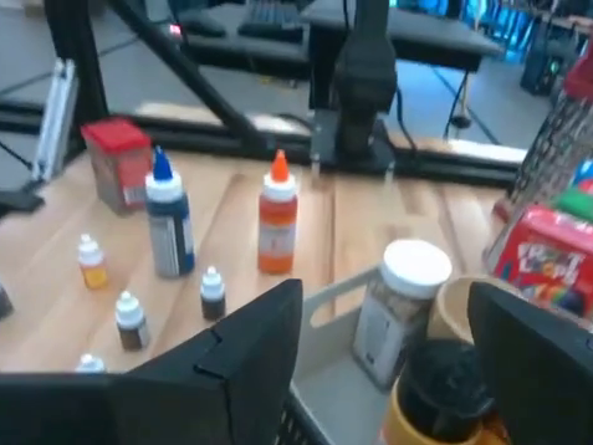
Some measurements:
(1) is the small dropper bottle near (90,254) too far away for the fingertips if they can only reach 20 inches?
Solution: no
(2) Is the hand placed to the left of the white-capped bottle near (131,318)?
Solution: no
